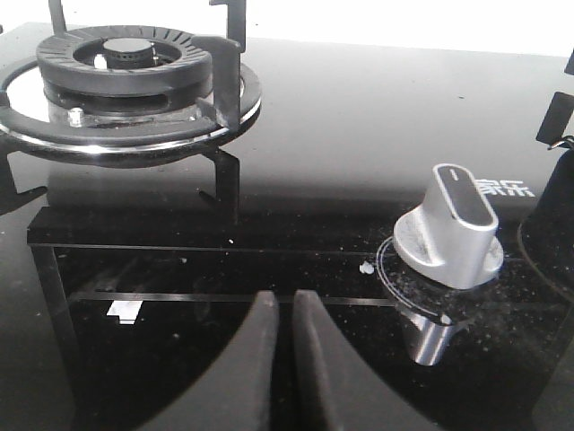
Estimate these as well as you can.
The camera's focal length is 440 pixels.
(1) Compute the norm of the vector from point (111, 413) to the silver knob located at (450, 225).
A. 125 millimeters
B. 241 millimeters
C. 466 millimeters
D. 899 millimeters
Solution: A
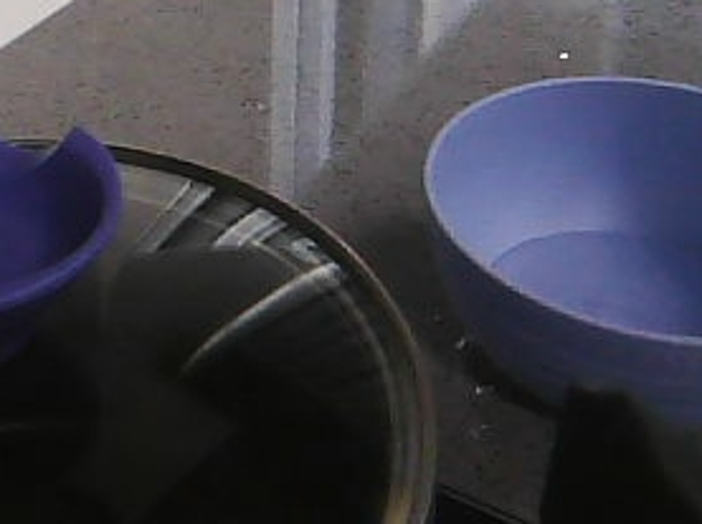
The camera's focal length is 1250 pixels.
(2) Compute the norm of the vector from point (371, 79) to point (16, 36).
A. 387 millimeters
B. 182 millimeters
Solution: B
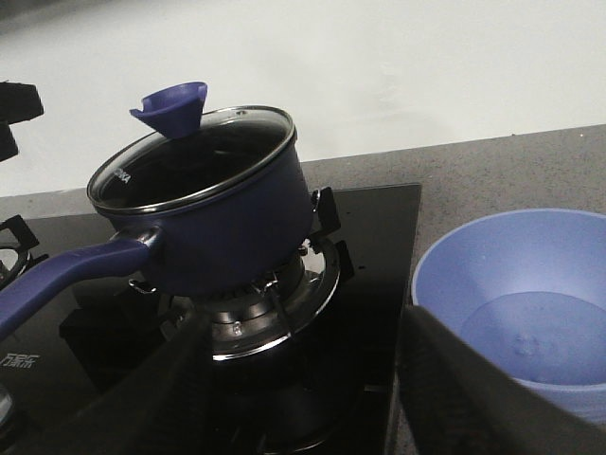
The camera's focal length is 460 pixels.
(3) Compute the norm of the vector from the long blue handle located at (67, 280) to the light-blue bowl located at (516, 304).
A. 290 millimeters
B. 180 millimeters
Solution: A
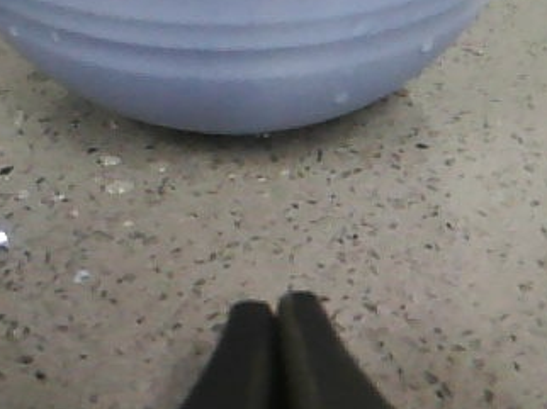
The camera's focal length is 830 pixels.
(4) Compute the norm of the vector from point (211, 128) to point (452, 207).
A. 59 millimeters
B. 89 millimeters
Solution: A
